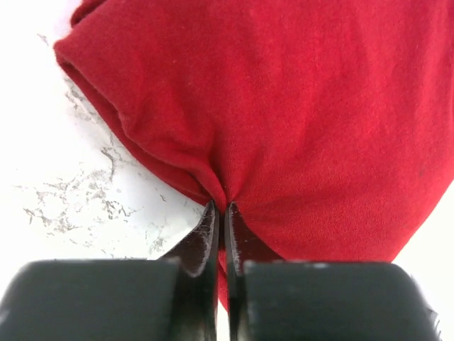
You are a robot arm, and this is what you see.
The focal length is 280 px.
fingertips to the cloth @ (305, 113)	2.8 inches
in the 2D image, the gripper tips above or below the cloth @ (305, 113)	below
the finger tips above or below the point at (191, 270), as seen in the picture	above
